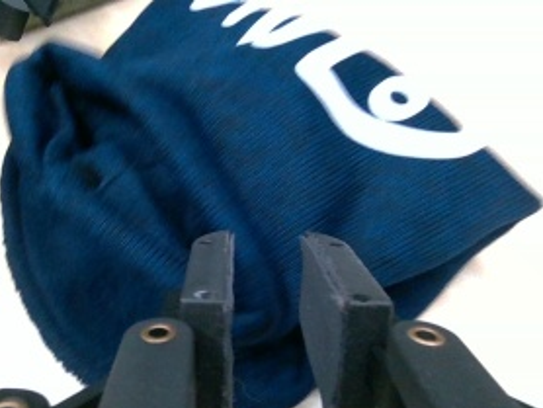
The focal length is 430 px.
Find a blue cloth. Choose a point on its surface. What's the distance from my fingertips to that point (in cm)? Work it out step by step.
Where the fingertips would meet: pixel (257, 258), depth ≈ 11.2 cm
Blue cloth: pixel (266, 139), depth ≈ 15.5 cm
Forward = object depth − fingertip depth = 15.5 − 11.2 = 4.3 cm
Right of the fingertips ≈ 0.7 cm
Down from the fingertips ≈ -4.1 cm
Distance = √(forward² + right² + down²) = √(4.3² + 0.7² + (-4.1)²) = 6.0 cm
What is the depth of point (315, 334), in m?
0.08
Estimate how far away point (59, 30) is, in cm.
32.7
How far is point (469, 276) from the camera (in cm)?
17.7
